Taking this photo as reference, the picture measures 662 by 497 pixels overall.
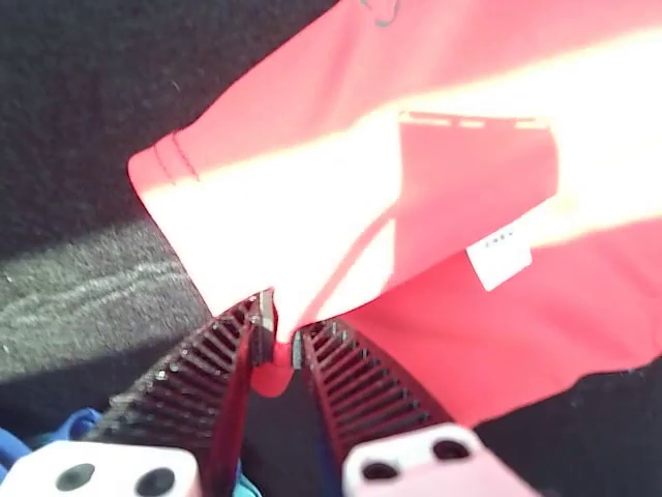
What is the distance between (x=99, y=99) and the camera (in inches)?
6.00

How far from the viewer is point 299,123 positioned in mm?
144

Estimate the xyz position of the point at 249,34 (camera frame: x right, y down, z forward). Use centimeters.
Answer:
(-2.1, -6.3, 14.4)

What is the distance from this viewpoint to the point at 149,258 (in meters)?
0.18

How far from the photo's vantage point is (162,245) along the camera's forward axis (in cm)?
17.6

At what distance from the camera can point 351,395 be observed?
94mm

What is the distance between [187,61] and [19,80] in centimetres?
5.5

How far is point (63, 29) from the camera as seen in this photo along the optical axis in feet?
0.47

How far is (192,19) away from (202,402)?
0.11m

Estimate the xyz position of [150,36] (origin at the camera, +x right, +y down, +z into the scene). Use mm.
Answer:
(-52, -62, 144)

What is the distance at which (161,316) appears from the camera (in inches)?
7.52

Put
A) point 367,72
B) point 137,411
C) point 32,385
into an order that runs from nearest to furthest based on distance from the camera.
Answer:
point 137,411 → point 367,72 → point 32,385

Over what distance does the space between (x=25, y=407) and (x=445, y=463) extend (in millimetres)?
206

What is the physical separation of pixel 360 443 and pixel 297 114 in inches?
3.83

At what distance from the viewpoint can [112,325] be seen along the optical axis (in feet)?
0.63

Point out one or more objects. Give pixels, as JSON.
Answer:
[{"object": "red shirt", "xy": [433, 207]}]

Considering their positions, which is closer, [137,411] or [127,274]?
[137,411]

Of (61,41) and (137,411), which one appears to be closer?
(137,411)
